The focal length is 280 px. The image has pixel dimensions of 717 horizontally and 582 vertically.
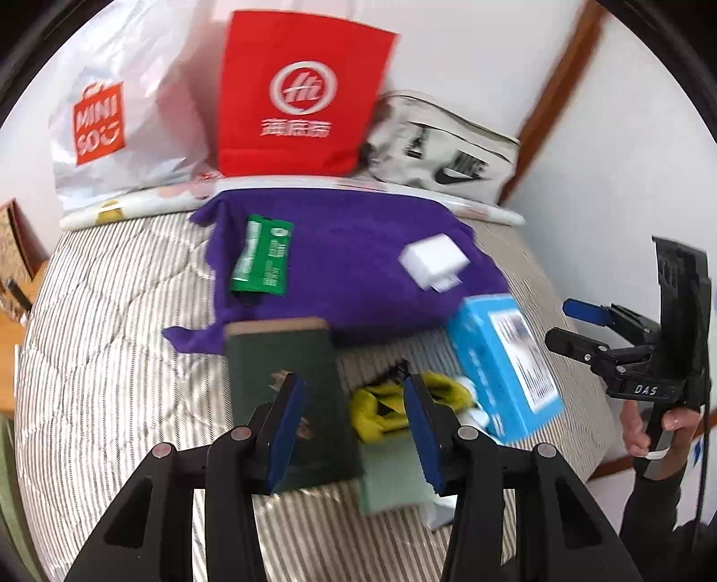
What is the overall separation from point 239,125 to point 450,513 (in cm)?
51.2

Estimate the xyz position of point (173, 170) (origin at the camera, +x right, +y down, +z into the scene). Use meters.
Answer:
(-0.240, -0.186, 0.272)

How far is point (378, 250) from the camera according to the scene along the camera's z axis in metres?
0.350

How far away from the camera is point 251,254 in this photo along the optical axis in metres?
0.281

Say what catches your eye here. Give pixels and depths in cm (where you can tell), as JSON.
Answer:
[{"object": "mattress", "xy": [112, 358]}, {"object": "white sponge block", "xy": [433, 260], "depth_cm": 31.8}, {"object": "purple towel", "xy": [350, 251], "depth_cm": 33.6}, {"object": "white Miniso bag", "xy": [112, 121]}, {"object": "green packet", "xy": [265, 255], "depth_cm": 28.7}, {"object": "yellow cloth", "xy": [386, 408], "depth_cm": 19.2}]

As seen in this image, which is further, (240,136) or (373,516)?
(240,136)

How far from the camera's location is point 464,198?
0.473 metres

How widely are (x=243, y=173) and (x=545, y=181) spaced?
72.6 centimetres

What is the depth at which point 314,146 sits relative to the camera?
364 millimetres

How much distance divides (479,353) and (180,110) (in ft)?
1.508

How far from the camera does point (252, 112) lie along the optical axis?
0.940 feet

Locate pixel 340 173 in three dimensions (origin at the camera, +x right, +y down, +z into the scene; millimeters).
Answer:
(-23, -233, 424)

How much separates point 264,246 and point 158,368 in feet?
0.570

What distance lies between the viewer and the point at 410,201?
395 mm

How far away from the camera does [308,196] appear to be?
339 mm

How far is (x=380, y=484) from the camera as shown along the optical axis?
17.4 centimetres

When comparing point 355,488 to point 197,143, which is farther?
point 197,143

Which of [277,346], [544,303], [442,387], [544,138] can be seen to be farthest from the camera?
[544,138]
